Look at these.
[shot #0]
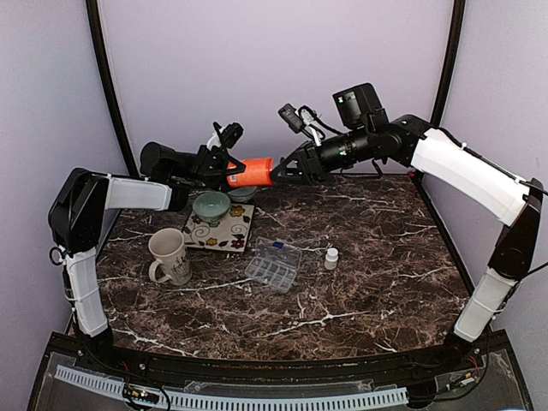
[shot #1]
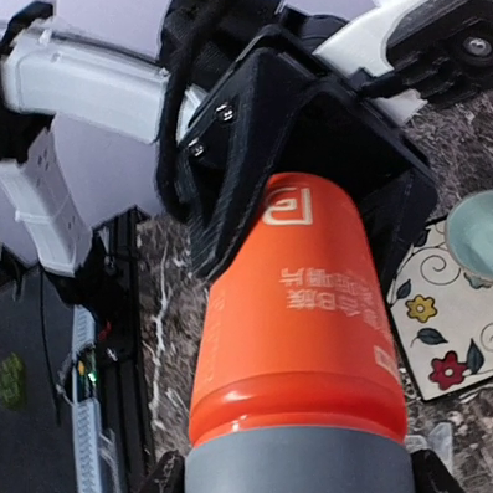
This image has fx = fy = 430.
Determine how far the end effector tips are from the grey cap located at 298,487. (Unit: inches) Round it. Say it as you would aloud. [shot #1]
one inch
